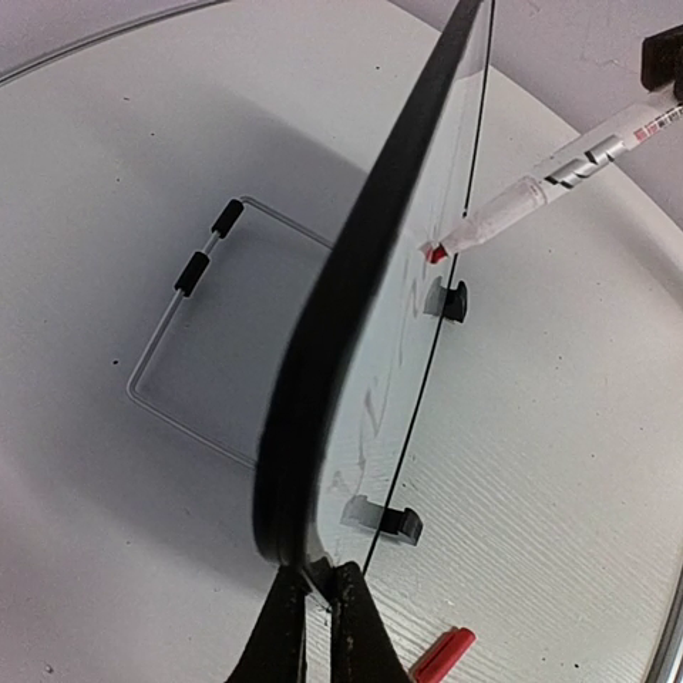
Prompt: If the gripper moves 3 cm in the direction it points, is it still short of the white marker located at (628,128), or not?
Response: Yes.

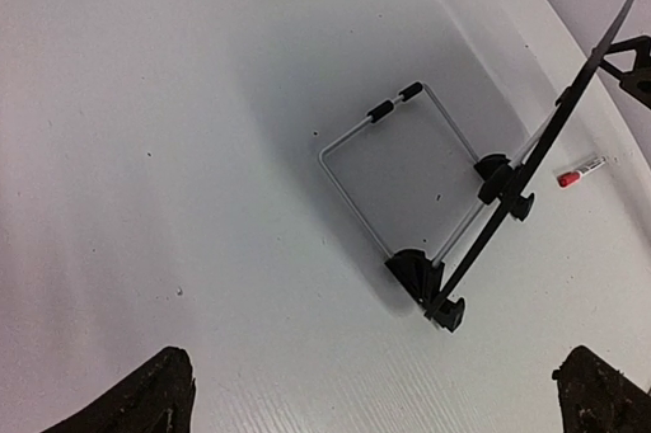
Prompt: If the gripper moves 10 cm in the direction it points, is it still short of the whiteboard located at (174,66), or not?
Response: Yes.

